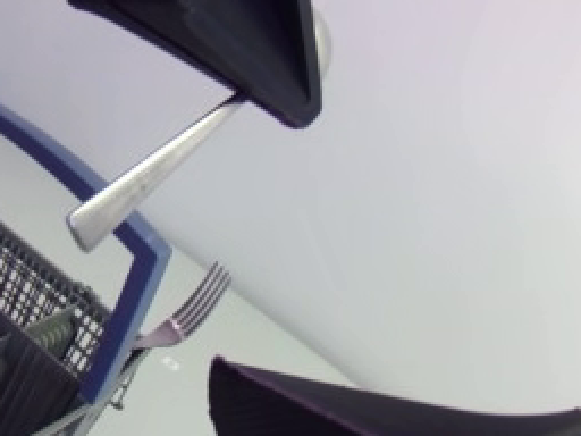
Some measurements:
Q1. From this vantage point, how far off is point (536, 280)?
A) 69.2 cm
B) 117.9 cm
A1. A

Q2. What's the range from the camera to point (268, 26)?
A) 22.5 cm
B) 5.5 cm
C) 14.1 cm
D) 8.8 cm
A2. C

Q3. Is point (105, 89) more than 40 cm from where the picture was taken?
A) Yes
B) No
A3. A

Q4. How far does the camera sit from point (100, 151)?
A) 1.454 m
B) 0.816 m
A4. B

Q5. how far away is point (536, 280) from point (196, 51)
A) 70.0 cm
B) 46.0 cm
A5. A

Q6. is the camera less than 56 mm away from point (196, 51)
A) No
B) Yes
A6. A

